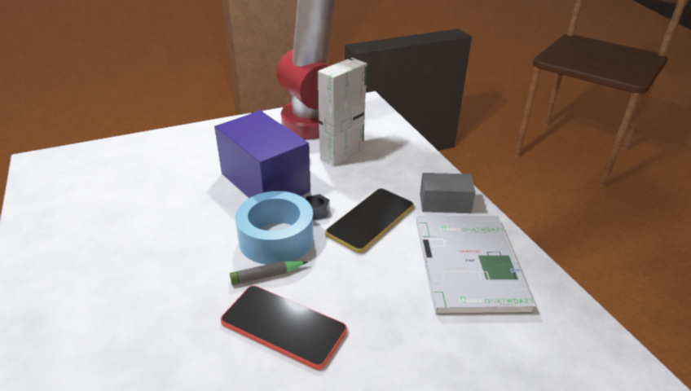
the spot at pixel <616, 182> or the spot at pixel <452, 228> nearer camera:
the spot at pixel <452, 228>
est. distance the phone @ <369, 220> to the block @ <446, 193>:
13 cm
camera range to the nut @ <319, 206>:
82 cm
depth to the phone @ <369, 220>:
81 cm
